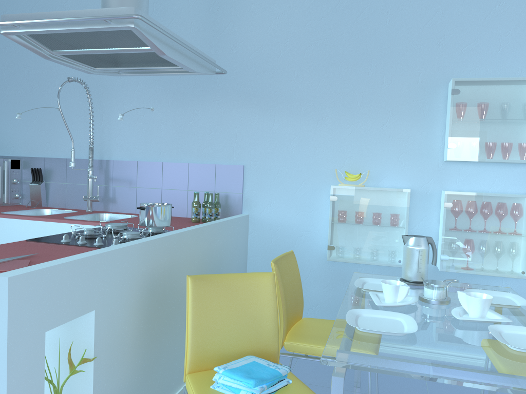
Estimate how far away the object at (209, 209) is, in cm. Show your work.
Endpoints: (209, 193), (208, 221)
True size ≈ 17.7 cm
Size in the image = √((209 - 208)² + (221 - 193)²) = 28 px
Focal length ≈ 460 px
Distance from the camera = focal length · true size / size in the image = 460 · 17.7 / 28 = 290.8 cm
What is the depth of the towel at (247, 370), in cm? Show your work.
Endpoints: (214, 368), (289, 371)
True size ≈ 25.0 cm
Size in the image = √((289 - 214)² + (371 - 368)²) = 75 px
Distance from the camera = focal length · true size / size in the image = 460 · 25.0 / 75 = 153.3 cm
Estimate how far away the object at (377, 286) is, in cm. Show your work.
Endpoints: (354, 283), (407, 285)
True size ≈ 23.5 cm
Size in the image = √((407 - 354)² + (285 - 283)²) = 53 px
Distance from the camera = focal length · true size / size in the image = 460 · 23.5 / 53 = 204.0 cm
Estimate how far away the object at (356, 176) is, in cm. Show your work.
Endpoints: (335, 174), (368, 176)
True size ≈ 20.1 cm
Size in the image = √((368 - 335)² + (176 - 174)²) = 33 px
Distance from the camera = focal length · true size / size in the image = 460 · 20.1 / 33 = 280.2 cm
